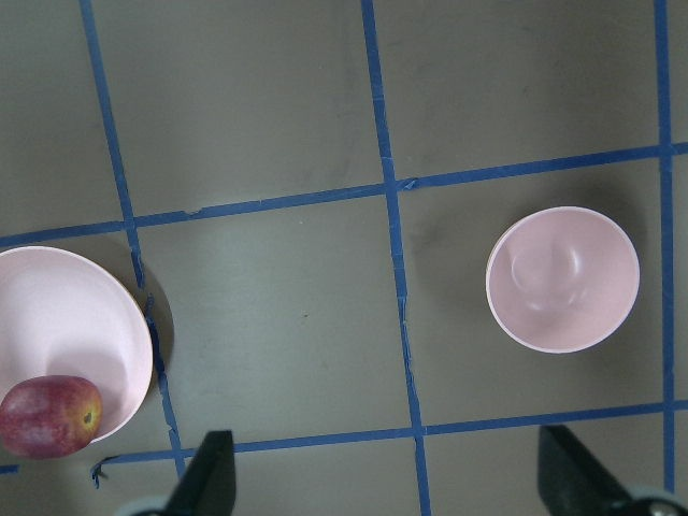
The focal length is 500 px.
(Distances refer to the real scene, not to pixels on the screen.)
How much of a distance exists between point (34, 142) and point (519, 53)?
43.0cm

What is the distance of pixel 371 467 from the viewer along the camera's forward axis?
0.494 metres

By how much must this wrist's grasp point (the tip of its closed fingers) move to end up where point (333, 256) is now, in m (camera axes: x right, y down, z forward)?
(-0.023, -0.061, 0.292)

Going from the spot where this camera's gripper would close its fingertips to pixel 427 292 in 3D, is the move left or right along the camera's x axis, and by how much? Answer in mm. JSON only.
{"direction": "right", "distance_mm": 62}

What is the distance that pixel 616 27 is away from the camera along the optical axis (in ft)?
1.317

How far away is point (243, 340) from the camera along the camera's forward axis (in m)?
0.474

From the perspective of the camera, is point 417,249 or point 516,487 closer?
point 417,249

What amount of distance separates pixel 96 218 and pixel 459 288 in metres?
0.339

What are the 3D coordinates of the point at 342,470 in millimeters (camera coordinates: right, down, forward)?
(-3, 209, 496)

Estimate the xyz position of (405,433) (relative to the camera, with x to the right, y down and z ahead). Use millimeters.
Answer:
(59, 169, 484)

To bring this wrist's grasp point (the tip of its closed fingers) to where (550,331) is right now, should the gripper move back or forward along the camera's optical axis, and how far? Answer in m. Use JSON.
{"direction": "forward", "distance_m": 0.263}

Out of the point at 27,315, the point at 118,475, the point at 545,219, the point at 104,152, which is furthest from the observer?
the point at 118,475

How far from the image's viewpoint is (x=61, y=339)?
0.480 m

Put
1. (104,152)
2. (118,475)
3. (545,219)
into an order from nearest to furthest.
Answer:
(545,219) < (104,152) < (118,475)

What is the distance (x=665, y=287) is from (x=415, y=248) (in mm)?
225

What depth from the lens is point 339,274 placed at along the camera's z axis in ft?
1.496

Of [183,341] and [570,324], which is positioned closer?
[570,324]

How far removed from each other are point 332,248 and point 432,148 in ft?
0.406

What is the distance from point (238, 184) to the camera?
17.51 inches

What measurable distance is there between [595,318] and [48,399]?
467 millimetres

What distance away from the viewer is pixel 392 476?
494mm

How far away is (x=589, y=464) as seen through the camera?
0.121 metres

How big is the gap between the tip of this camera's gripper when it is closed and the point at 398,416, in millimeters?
336

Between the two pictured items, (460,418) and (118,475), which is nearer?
(460,418)

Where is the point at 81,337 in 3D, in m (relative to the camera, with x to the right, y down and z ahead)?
(-0.254, 0.074, 0.478)

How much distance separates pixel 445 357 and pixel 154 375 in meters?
0.281

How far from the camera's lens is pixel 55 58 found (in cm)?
43.2
